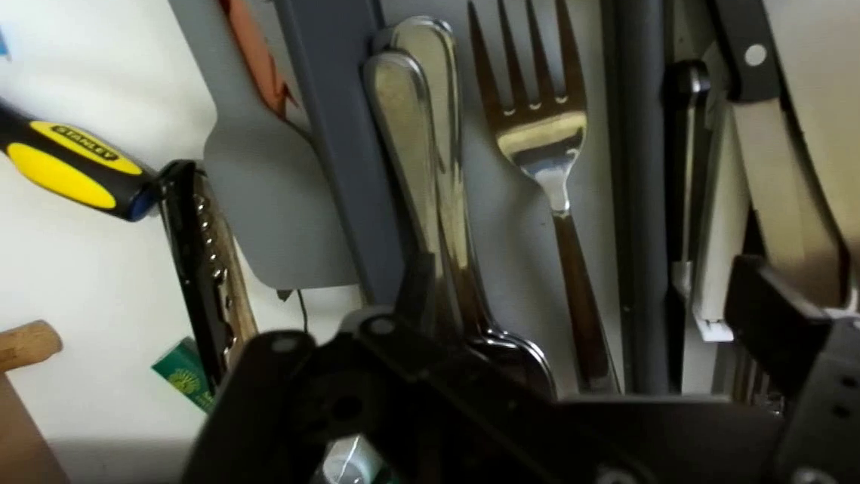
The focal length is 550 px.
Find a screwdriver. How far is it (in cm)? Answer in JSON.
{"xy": [60, 156], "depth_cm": 23.8}
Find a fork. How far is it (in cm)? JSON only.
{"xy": [536, 127], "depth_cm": 22.4}
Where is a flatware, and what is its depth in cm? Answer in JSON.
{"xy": [422, 37], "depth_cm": 21.0}
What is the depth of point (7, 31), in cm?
24.1
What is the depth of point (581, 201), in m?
0.24
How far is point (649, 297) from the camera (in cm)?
24.9
